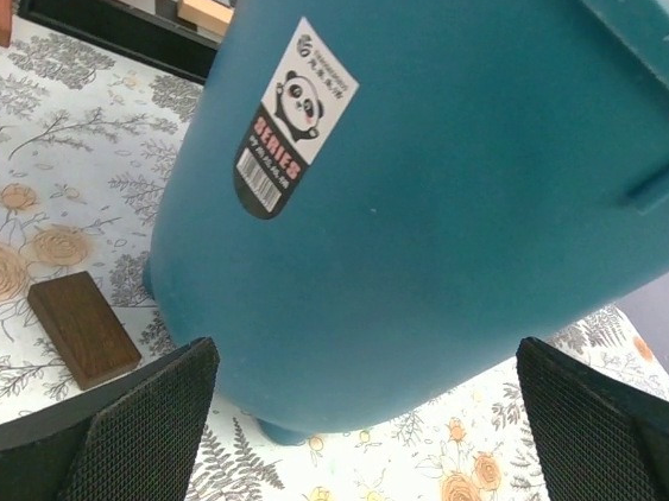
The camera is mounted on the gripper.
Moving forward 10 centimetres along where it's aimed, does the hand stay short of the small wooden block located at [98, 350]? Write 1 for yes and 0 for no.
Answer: 0
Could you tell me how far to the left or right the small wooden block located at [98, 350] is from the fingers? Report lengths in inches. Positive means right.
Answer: -5.5
